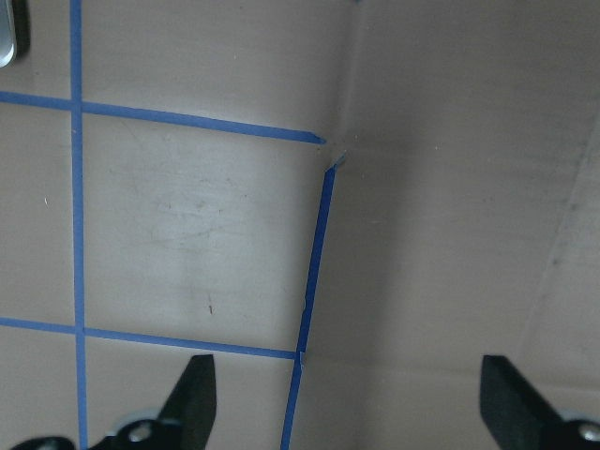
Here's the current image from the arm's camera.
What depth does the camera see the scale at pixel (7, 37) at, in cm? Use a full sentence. The distance from the camera to the scale at pixel (7, 37) is 37.9 cm.
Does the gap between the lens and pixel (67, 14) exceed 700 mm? No.
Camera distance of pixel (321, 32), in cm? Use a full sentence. The z-distance from the camera to pixel (321, 32) is 38.7 cm.
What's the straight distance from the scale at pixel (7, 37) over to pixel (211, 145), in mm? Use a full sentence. A straight line from the scale at pixel (7, 37) to pixel (211, 145) would be 198 mm long.
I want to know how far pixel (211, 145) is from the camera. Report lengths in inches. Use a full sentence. In camera coordinates, pixel (211, 145) has a depth of 16.3 in.
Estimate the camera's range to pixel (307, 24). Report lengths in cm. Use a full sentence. Measured from the camera, pixel (307, 24) is 38.5 cm away.
